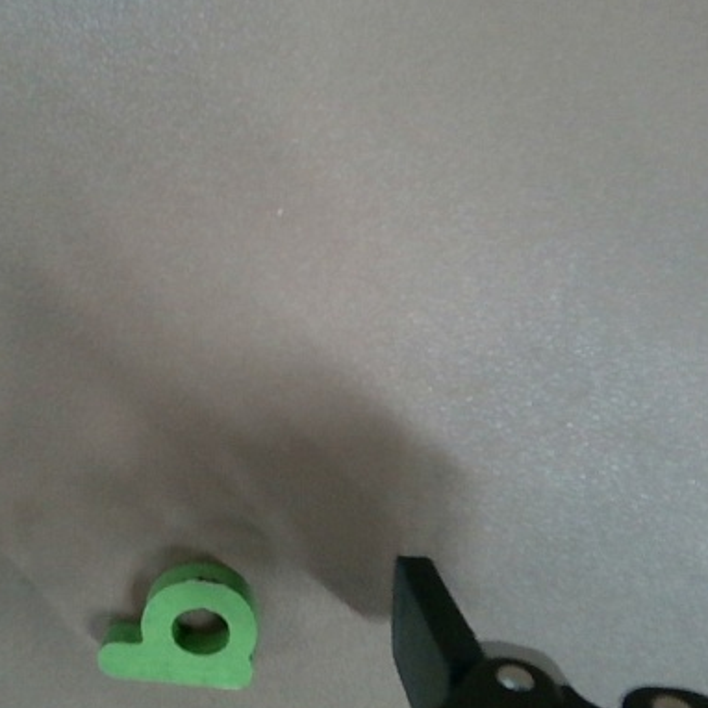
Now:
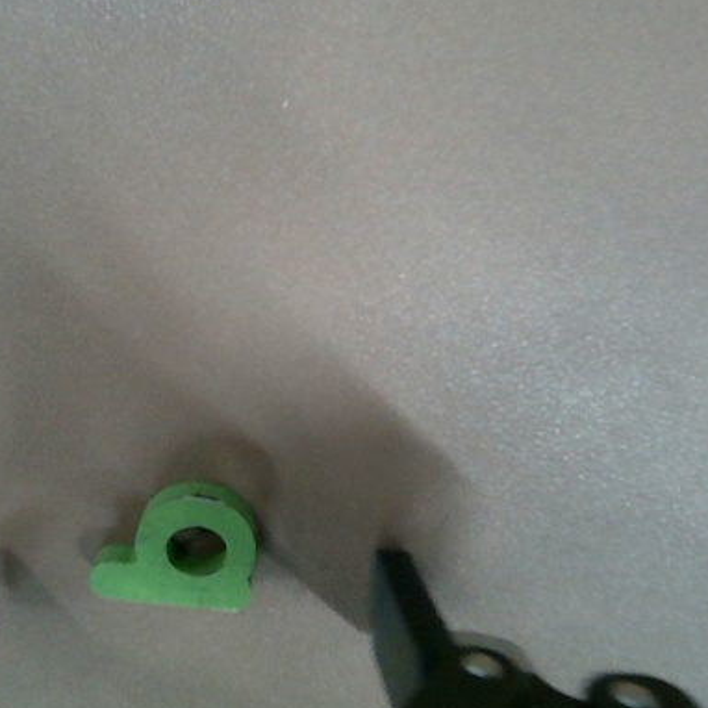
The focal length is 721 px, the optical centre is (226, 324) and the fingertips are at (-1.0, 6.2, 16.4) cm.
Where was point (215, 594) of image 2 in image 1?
[218, 672]
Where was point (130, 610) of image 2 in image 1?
[136, 686]
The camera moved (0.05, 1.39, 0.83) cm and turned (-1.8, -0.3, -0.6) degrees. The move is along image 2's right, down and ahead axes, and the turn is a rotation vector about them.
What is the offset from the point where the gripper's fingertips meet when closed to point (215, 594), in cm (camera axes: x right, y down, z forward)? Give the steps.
Match in image 1: (218, 672)
Lens distortion: small
Without the rotation = (218, 672) rotated by (1.8, 0.3, 0.6) degrees = (218, 644)
Disparity in y = 644 - 594 = 50 px
Pixels from centre = 644 - 324 = 320 px
Depth = (focal length * move down - pixels from centre * move ahead) / disparity = (721 * 1.39 - 320 * 0.83) / 50 = (1002.19 - 265.6) / 50 = 736.59 / 50 = 14.7 cm
Right of the camera = (x - centre x) * depth / focal length = (215 - 226) * 14.7 / 721 = -0.2 cm
Down from the camera = (y - centre y) * depth / focal length = (594 - 324) * 14.7 / 721 = 5.5 cm
From the fingertips = (right, down, depth) - fingertips = (-0.2, 5.5, 14.7) - (-1.0, 6.2, 16.4) = (0.8, -0.7, -1.7) cm
Between the fingers? yes
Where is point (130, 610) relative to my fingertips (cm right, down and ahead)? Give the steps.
Match in image 1: (136, 686)
Lens distortion: small
Without the rotation = (136, 686) rotated by (1.8, 0.3, 0.6) degrees = (138, 657)
Disparity in y = 657 - 610 = 47 px
Pixels from centre = 657 - 324 = 333 px
Depth = (focal length * move down - pixels from centre * move ahead) / disparity = (721 * 1.39 - 333 * 0.83) / 47 = (1002.19 - 276.39) / 47 = 725.8 / 47 = 15.4 cm
Right of the camera = (x - centre x) * depth / focal length = (130 - 226) * 15.4 / 721 = -2.1 cm
Down from the camera = (y - centre y) * depth / focal length = (610 - 324) * 15.4 / 721 = 6.1 cm
From the fingertips = (right, down, depth) - fingertips = (-2.1, 6.1, 15.4) - (-1.0, 6.2, 16.4) = (-1.1, -0.1, -1.0) cm
Between the fingers? yes
